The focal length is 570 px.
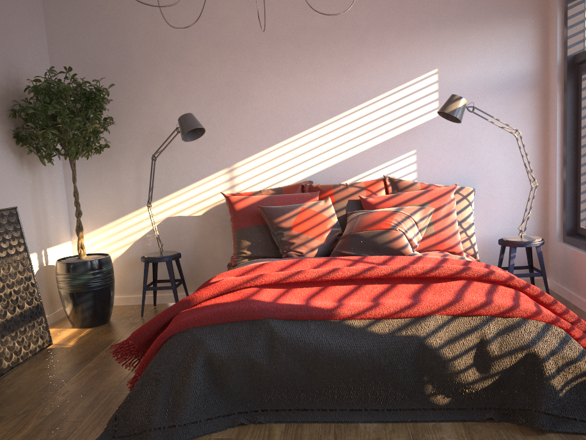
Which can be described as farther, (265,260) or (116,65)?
(116,65)

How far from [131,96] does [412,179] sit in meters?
2.51

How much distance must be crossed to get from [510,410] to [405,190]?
2.28 meters

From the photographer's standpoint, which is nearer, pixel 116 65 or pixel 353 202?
pixel 353 202

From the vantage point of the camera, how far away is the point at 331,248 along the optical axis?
4.06 meters

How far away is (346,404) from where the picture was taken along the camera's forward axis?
265cm

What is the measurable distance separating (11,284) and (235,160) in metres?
2.02

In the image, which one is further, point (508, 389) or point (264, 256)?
point (264, 256)

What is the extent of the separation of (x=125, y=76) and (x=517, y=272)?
3.75 meters

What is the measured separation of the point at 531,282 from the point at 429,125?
1529 mm

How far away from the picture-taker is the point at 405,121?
4.75 metres

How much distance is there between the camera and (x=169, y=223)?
16.5 ft

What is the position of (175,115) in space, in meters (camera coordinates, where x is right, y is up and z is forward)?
(-1.01, 0.89, 4.90)

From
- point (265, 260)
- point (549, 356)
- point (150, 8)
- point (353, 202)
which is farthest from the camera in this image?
point (150, 8)

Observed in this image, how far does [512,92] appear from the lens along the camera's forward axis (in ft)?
15.3

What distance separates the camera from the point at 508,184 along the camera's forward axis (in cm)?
474

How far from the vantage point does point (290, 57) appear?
188 inches

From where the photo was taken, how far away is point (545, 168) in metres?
4.70

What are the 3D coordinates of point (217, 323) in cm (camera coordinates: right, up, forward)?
(-38, -51, 279)

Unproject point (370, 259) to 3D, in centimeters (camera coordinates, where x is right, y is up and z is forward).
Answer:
(44, -23, 325)

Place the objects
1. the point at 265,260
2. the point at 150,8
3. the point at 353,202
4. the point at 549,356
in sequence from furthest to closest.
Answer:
the point at 150,8 > the point at 353,202 > the point at 265,260 > the point at 549,356

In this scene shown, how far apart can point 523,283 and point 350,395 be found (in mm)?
1043

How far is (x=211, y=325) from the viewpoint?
279 centimetres
